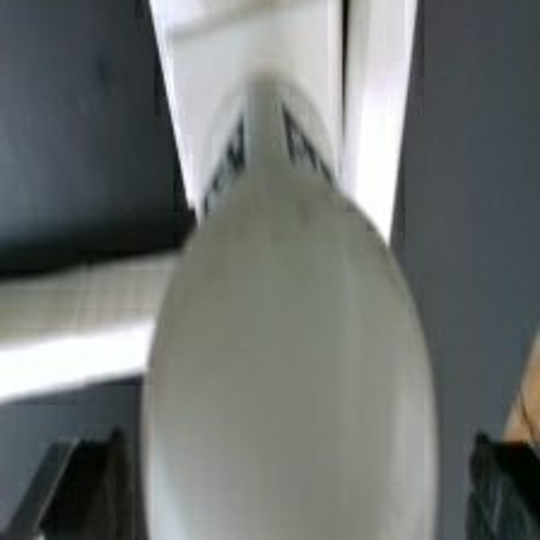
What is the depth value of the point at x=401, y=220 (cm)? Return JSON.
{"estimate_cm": 24.2}
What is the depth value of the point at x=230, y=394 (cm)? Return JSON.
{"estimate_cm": 6.7}
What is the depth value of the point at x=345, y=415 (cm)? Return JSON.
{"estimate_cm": 6.8}
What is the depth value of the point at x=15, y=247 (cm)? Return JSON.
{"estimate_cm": 21.4}
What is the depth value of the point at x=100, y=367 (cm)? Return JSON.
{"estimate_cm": 21.2}
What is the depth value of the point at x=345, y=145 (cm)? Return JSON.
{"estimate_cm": 19.3}
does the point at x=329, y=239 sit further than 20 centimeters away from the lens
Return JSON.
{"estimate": false}
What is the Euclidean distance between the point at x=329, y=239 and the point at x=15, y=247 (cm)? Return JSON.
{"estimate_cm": 20.8}
